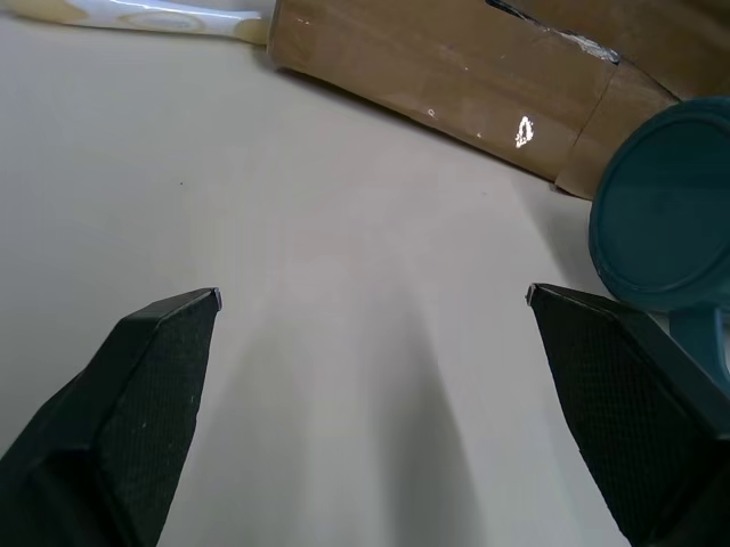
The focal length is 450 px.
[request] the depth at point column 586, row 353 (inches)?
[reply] From the viewpoint of this photo, point column 586, row 353 is 3.1 inches away.
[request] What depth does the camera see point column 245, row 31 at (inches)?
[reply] Point column 245, row 31 lies at roughly 9.5 inches from the camera.
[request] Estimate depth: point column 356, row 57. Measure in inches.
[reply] From where the picture was taken, point column 356, row 57 is about 9.0 inches away.
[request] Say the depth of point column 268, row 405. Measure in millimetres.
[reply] The camera is separated from point column 268, row 405 by 121 millimetres.
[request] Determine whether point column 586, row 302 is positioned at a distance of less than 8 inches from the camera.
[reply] Yes.
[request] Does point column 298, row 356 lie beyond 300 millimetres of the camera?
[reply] No.
